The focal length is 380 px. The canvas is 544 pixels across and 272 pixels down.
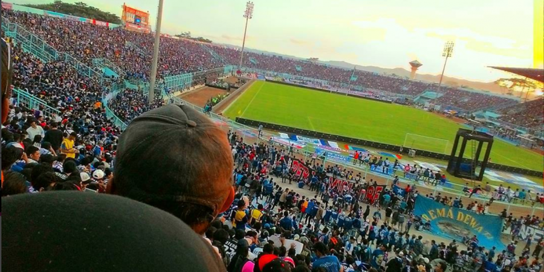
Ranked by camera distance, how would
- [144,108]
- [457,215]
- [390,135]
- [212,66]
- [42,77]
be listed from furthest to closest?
[212,66] → [390,135] → [144,108] → [42,77] → [457,215]

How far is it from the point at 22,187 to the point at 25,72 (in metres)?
16.4

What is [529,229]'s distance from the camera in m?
15.6

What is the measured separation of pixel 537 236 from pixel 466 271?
6.44 meters

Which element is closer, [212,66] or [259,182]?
[259,182]

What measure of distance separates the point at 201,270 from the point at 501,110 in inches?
2973

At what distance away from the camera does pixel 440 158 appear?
102ft

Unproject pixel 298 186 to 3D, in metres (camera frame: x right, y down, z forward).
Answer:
(1.30, 2.49, 18.55)

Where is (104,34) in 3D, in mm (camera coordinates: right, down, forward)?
(-19183, -11579, 42938)

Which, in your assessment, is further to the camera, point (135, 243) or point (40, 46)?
point (40, 46)

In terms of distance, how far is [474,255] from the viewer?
466 inches

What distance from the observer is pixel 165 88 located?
33.9m

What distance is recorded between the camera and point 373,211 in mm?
17047

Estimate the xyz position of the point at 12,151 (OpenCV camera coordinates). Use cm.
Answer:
(-348, 21, 503)

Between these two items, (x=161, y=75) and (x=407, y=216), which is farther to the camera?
(x=161, y=75)

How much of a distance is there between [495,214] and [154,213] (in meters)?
22.3

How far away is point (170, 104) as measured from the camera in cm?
145

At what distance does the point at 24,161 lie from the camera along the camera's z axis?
583 centimetres

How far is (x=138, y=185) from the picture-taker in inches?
47.8

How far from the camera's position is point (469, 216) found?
1435cm

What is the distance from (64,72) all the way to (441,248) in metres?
19.8

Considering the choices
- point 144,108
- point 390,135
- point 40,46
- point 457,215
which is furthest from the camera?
point 390,135

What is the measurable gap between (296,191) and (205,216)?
1690cm
